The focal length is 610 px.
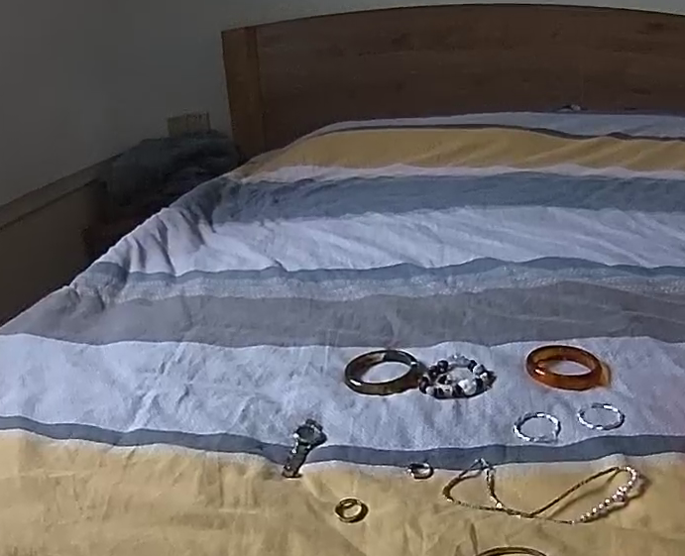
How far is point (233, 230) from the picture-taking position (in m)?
1.232

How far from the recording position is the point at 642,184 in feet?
4.292

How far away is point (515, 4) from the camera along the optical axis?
6.081ft

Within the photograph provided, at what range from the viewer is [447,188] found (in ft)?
4.414

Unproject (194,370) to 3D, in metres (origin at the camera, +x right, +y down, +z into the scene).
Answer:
(-0.160, 0.095, 0.641)

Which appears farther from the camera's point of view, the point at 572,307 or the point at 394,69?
the point at 394,69

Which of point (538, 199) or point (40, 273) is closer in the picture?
point (538, 199)

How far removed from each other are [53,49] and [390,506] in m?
1.920

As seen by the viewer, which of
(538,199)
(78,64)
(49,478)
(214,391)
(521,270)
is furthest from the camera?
(78,64)

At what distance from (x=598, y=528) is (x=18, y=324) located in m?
0.792

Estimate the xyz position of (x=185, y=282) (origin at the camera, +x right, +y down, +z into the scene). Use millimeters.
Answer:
(-241, 2, 923)

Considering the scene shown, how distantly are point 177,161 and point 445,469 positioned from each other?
178.5cm

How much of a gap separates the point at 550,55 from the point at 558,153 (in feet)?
1.689

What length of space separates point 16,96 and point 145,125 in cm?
65.9

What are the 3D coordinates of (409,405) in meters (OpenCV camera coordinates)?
(0.060, 0.114, 0.538)

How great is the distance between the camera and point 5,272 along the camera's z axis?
5.201ft

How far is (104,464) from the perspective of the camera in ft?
1.596

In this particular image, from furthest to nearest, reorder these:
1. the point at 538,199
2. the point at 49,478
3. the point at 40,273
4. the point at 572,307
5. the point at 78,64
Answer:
1. the point at 78,64
2. the point at 40,273
3. the point at 538,199
4. the point at 572,307
5. the point at 49,478

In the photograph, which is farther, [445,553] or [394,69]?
[394,69]

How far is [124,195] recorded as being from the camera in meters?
1.994

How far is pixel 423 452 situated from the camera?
1.562 feet

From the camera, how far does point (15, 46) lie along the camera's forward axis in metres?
1.571

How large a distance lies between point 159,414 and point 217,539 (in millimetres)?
187
